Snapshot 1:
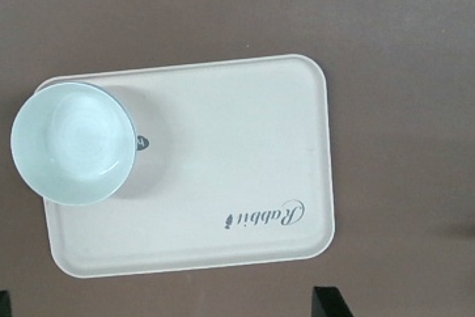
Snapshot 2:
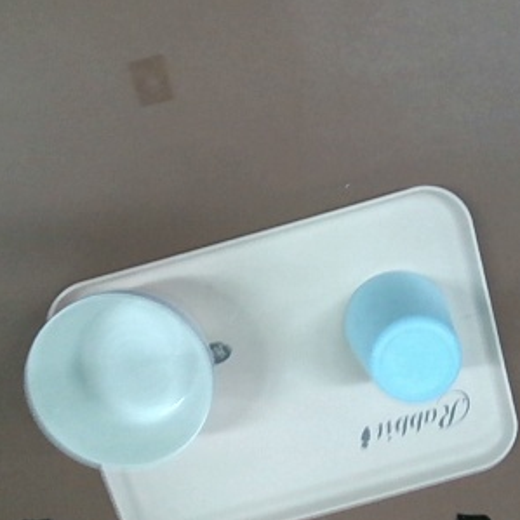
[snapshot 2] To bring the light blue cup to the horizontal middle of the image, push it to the left.
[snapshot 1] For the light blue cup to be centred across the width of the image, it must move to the right.
